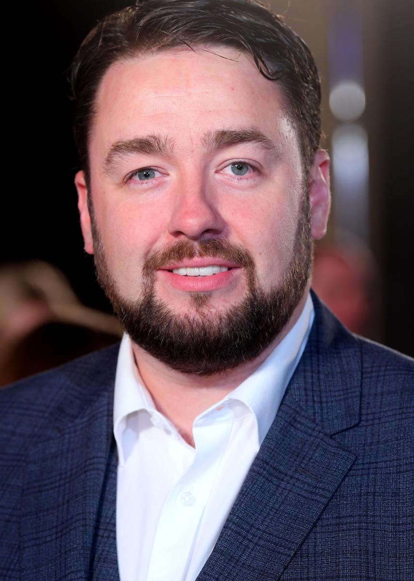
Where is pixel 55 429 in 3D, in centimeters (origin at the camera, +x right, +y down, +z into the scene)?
(-38, 35, 197)

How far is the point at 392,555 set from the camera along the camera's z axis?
4.97 ft

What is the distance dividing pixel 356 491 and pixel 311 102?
0.93 metres

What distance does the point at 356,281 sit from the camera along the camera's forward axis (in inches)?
161

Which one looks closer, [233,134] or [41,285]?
[233,134]

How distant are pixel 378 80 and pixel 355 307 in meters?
2.23

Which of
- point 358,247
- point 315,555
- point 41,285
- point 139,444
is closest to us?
point 315,555

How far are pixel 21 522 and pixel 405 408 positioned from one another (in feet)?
2.97

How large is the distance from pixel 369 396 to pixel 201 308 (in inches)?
16.6

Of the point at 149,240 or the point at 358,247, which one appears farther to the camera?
the point at 358,247

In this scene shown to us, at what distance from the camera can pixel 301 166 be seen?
6.08 feet

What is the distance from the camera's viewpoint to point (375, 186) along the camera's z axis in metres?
5.62

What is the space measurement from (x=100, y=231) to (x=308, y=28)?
3.90 meters

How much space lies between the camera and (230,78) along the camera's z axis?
5.65 feet

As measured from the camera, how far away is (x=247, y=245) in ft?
5.59

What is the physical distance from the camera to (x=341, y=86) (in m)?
5.47

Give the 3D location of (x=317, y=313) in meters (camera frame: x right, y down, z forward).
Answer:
(0.27, 0.06, 1.91)

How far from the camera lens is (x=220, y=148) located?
5.58 ft

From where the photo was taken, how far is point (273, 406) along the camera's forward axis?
1.77m

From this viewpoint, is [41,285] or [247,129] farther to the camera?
[41,285]

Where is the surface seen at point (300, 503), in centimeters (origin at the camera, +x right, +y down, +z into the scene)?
(19, 43, 161)

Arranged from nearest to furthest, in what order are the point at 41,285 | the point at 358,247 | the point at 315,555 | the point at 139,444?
the point at 315,555
the point at 139,444
the point at 41,285
the point at 358,247

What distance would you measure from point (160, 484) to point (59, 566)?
0.91ft
